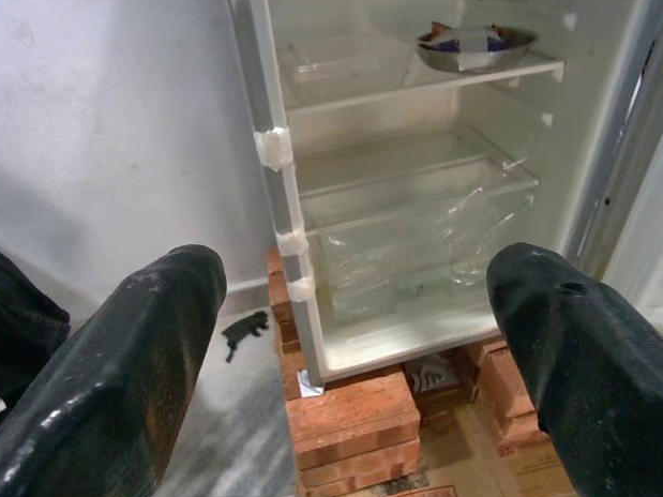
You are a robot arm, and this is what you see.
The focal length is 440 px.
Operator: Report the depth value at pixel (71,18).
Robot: 735 mm
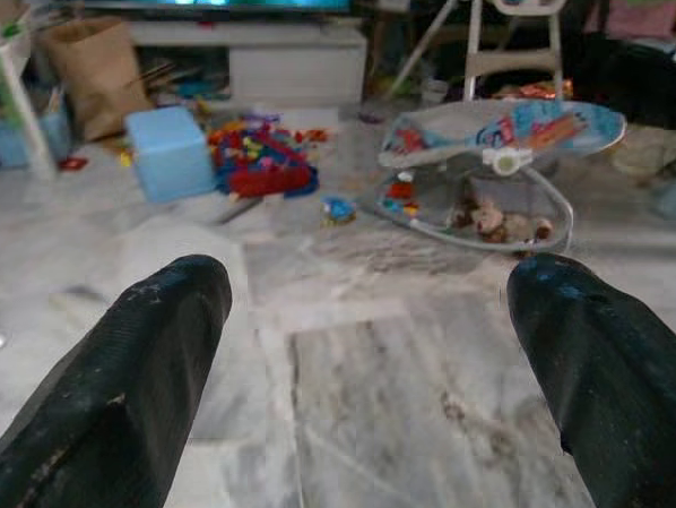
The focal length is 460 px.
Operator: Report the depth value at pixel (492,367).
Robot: 1060 mm
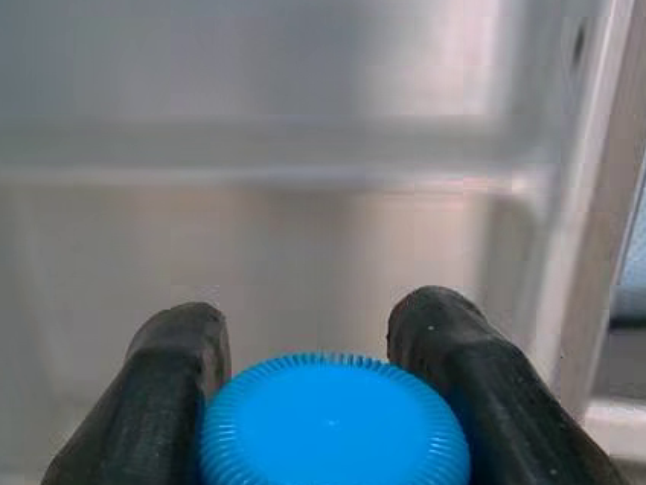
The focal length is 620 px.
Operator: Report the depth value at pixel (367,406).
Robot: 70 mm
